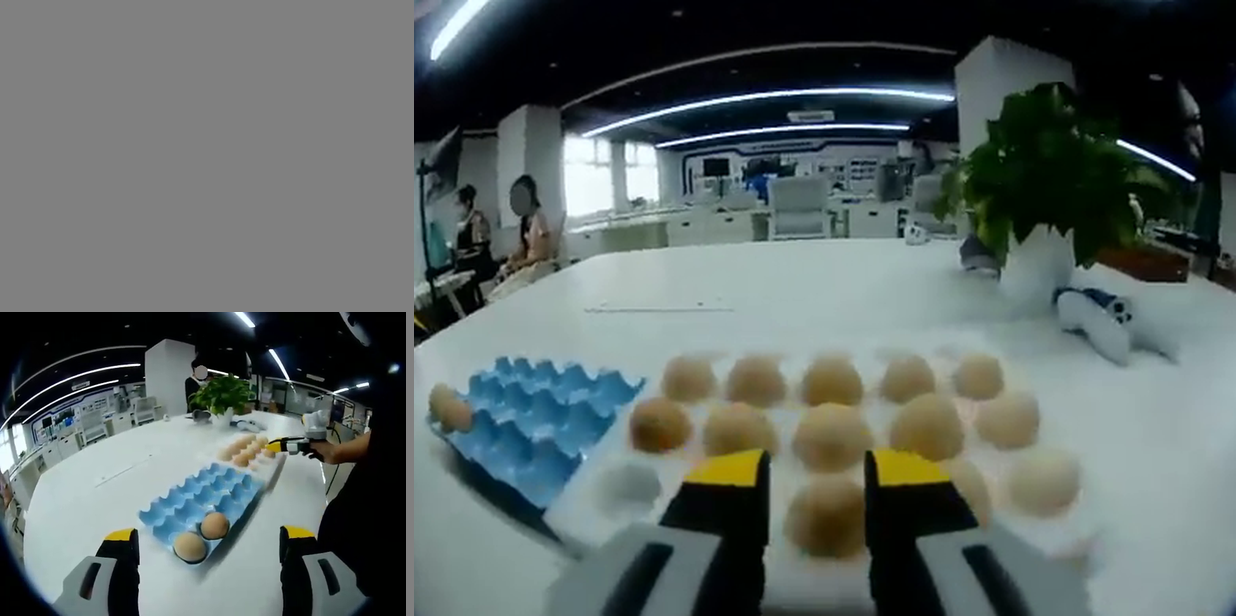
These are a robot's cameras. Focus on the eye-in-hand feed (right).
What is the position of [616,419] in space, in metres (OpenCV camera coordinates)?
(-0.135, 0.074, 0.177)

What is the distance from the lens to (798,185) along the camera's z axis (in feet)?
7.94

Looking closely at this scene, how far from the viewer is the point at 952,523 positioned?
0.06 meters

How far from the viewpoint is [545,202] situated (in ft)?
9.62

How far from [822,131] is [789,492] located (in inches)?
251.10

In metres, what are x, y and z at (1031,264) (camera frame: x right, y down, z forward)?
(0.312, -0.062, 0.428)

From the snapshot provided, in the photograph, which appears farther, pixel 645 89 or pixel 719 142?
pixel 719 142

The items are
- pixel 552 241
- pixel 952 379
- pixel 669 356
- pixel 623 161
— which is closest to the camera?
pixel 952 379

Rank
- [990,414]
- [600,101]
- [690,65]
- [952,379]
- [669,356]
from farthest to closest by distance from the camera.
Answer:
[600,101]
[690,65]
[669,356]
[952,379]
[990,414]

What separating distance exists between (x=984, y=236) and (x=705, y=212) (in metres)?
2.58

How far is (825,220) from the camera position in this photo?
249.4cm

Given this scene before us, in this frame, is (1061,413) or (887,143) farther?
(887,143)

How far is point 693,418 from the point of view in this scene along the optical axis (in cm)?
18.7

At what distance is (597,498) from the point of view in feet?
0.39

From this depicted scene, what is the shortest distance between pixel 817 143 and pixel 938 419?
6.32 m

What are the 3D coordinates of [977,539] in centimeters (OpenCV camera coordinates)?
(3.3, 4.9, 5.2)

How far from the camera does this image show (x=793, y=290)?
0.53 m

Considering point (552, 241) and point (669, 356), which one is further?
point (552, 241)

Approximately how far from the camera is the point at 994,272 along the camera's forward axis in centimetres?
61.1

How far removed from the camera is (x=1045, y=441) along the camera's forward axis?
147 mm

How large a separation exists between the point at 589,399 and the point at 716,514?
0.649 ft

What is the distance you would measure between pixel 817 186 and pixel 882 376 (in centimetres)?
241.8

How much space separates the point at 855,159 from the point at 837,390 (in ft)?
20.58
